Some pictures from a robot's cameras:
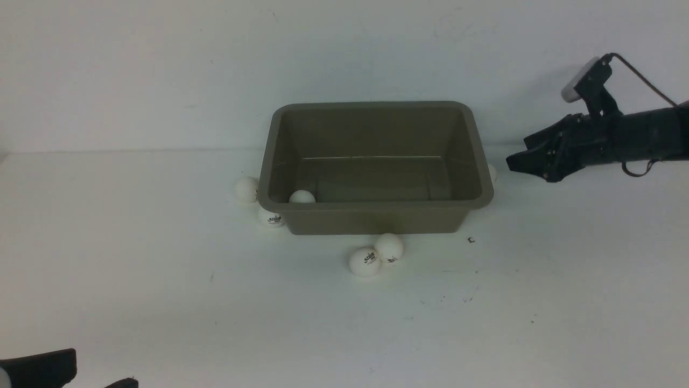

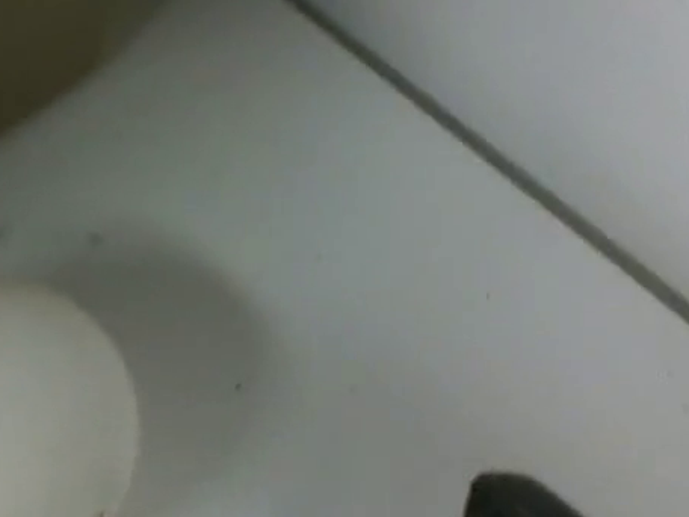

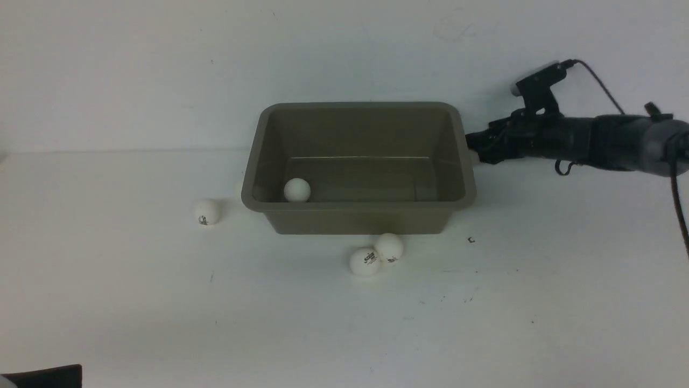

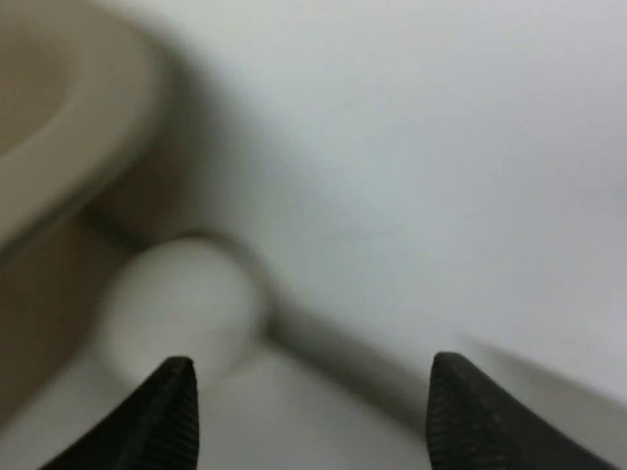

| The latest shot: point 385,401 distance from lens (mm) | 167 |
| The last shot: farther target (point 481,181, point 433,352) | point 433,352 |
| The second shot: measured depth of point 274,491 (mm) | 192 |
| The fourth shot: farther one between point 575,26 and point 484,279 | point 484,279 |
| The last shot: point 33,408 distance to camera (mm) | 155 |
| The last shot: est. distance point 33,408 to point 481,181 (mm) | 127 |
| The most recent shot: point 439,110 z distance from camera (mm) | 104 |
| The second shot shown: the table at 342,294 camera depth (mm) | 210 |
